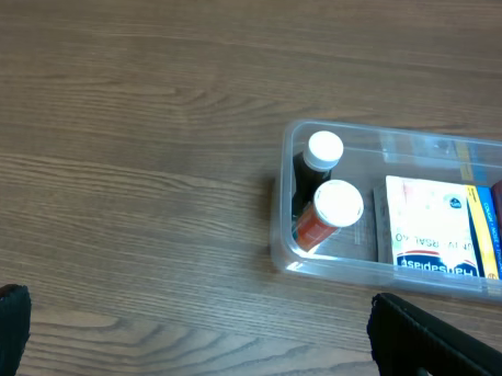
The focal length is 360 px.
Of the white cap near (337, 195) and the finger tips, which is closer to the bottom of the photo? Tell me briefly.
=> The finger tips are closer to the bottom edge than the white cap near (337, 195).
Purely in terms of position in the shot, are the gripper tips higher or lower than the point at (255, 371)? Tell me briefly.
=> The gripper tips are higher in the shot.
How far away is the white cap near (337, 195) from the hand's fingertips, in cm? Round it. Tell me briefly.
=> approx 19 centimetres
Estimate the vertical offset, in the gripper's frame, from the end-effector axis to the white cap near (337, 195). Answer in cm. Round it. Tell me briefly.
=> Shift 5 centimetres down.
